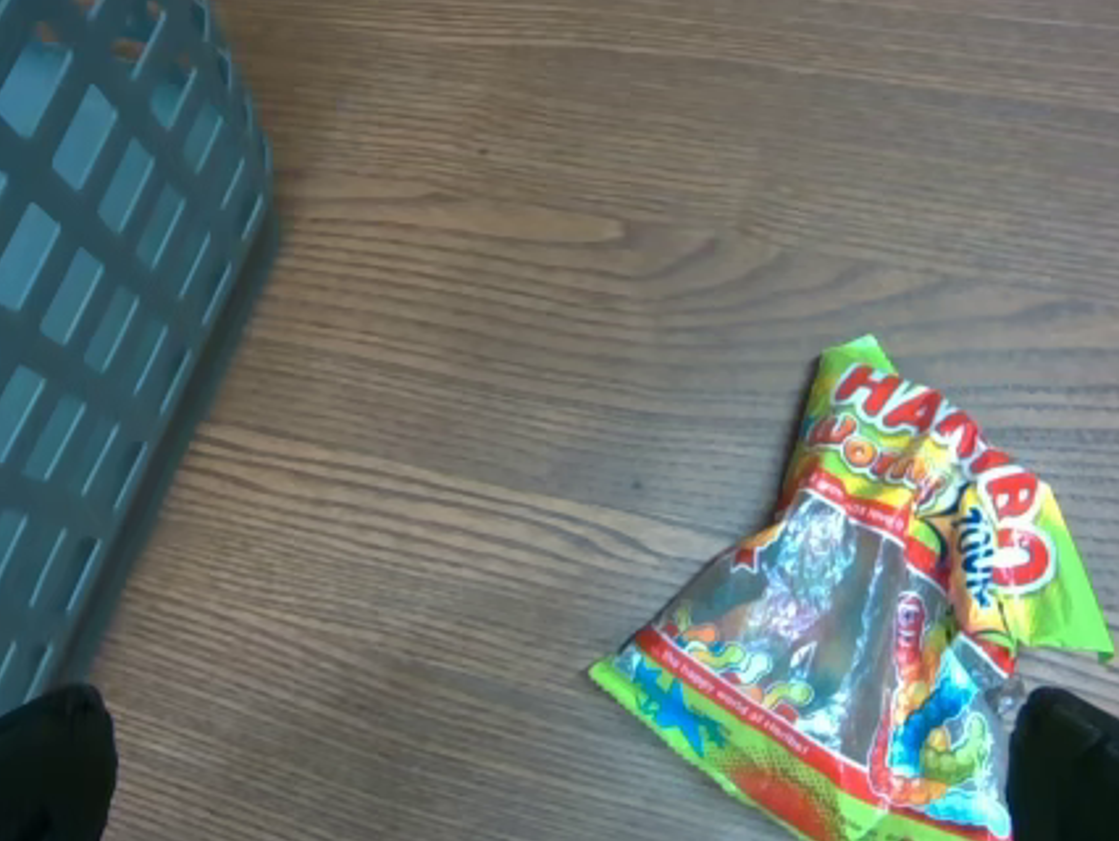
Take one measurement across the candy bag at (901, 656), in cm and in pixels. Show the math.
Actual span ~ 13.4 cm
Edges: (781, 820), (1034, 477)
Span in the image = sqrt((1034 - 781)**2 + (820 - 477)**2) = 426 px
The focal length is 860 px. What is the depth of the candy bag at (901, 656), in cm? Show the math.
Distance = focal length * actual span / span in the image = 860 * 13.4 / 426 = 27.1 cm
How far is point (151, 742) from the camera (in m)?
0.091
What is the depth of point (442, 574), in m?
0.324
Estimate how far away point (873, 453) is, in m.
0.284
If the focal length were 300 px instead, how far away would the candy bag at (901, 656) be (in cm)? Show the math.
Distance = focal length * actual span / span in the image = 300 * 13.4 / 426 = 9.4 cm
